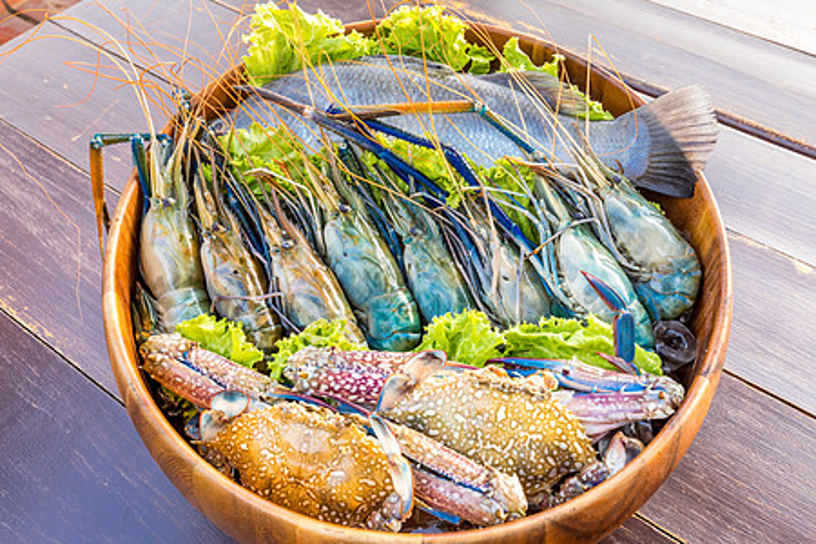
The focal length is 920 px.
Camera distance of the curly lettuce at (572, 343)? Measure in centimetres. About 55.1 centimetres
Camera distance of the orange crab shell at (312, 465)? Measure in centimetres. About 46.6 centimetres
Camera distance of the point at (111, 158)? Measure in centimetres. About 73.4 centimetres
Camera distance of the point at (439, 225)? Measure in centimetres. About 65.6 centimetres
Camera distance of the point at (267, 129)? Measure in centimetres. About 68.4 centimetres
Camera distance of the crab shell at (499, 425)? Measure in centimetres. About 48.8 centimetres
